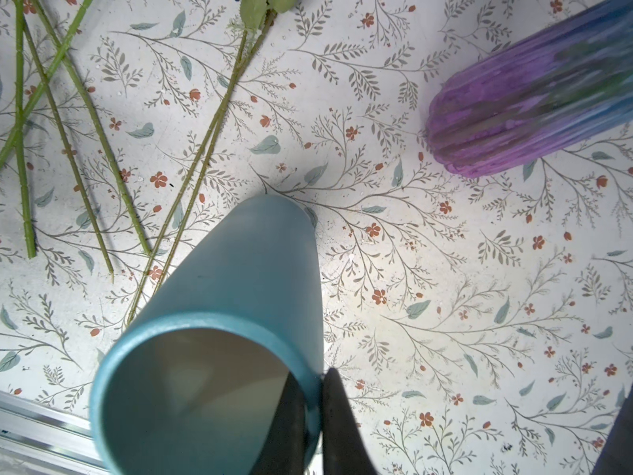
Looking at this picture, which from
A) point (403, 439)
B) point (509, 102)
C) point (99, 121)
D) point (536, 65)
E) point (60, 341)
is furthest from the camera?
point (403, 439)

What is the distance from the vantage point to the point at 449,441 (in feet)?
1.15

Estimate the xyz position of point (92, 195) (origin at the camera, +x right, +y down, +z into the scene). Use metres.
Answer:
(-0.240, -0.042, 0.283)

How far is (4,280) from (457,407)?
21.40 inches

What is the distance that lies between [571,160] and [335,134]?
0.954ft

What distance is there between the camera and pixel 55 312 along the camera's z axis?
293 millimetres

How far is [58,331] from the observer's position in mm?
295

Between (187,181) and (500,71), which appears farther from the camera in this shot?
(187,181)

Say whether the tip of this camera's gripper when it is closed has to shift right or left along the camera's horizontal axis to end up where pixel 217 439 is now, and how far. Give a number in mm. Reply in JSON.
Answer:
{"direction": "left", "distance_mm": 37}

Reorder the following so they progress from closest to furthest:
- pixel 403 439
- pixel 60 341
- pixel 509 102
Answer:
pixel 509 102
pixel 60 341
pixel 403 439

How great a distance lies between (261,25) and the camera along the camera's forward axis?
275mm

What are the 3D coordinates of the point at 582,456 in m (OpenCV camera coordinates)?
(0.359, 0.275, 0.368)

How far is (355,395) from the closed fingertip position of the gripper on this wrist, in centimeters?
27.6

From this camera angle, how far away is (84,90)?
0.877 feet

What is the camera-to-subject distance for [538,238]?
331mm

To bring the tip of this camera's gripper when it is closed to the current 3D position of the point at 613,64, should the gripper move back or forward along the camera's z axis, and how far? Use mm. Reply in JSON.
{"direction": "forward", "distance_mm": 44}

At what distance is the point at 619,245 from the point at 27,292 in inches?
27.64

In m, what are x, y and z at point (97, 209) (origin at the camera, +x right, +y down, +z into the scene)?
(-0.236, -0.029, 0.285)

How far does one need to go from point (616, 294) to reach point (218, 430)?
49.0 cm

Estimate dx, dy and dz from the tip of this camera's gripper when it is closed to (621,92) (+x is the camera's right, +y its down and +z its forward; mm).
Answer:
(167, -122, 48)

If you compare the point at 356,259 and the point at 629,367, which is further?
the point at 629,367

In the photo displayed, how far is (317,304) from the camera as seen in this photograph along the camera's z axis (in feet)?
0.39

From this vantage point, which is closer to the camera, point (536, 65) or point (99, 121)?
point (536, 65)

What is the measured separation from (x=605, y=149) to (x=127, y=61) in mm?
559

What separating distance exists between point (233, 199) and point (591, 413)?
0.53m

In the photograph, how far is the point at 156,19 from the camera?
0.27 meters

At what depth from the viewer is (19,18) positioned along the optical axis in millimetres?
241
